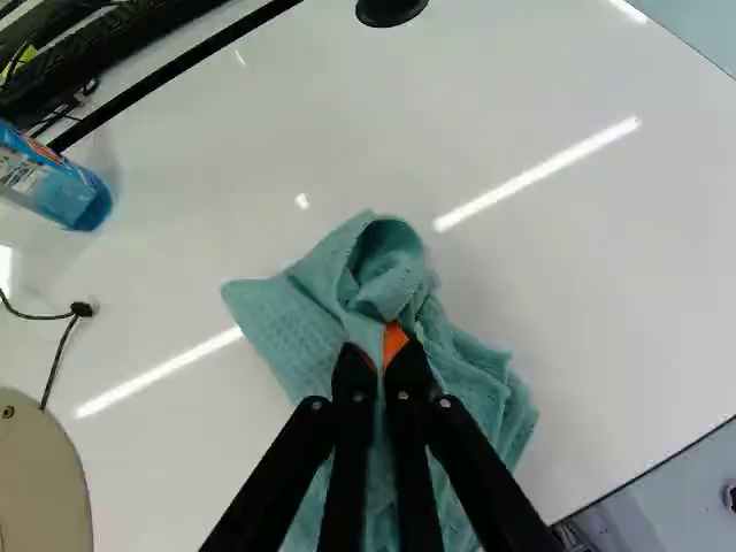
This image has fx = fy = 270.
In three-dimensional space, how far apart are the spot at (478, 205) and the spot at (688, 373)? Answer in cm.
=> 18.2
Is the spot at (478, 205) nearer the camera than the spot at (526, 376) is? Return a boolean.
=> False
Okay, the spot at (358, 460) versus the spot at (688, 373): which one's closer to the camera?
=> spot at (358, 460)
